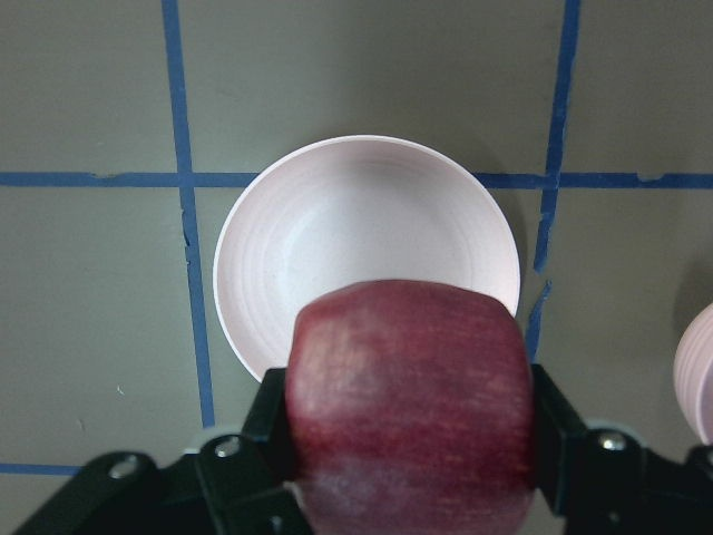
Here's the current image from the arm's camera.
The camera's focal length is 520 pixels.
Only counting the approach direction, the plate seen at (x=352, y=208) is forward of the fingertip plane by 19.5 centimeters.
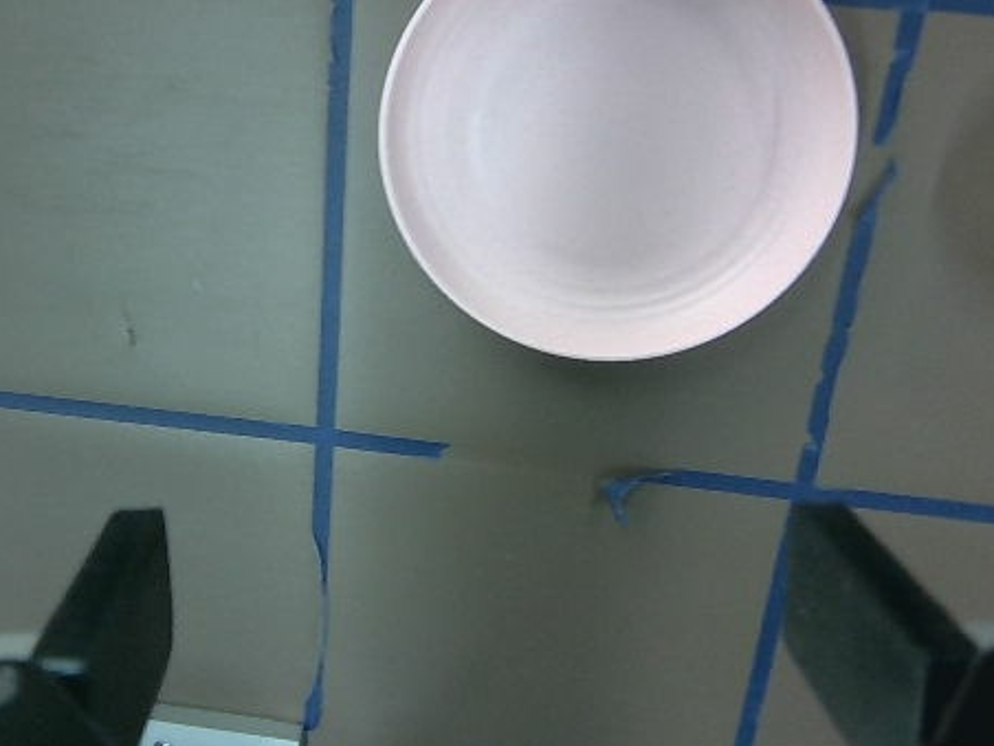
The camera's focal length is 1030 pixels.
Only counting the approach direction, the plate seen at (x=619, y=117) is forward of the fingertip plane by 30.9 centimeters.
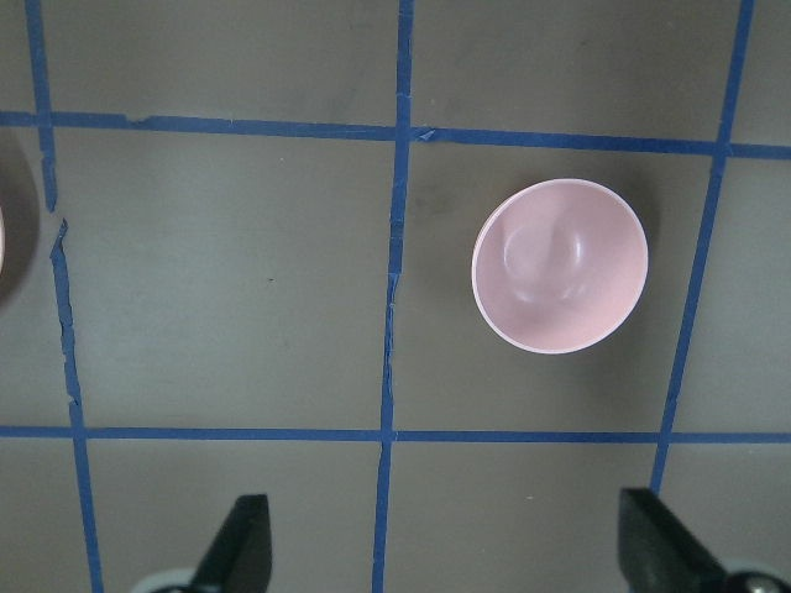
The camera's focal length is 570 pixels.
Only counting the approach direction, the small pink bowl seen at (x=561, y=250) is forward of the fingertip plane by 27.5 centimeters.
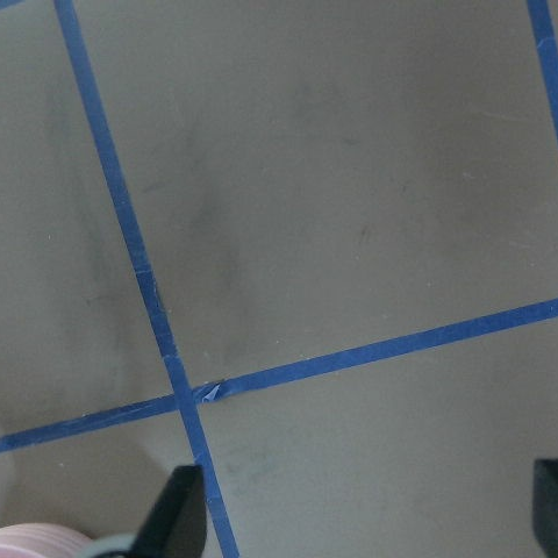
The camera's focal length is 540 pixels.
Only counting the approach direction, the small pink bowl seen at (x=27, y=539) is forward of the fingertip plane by 10.8 centimeters.
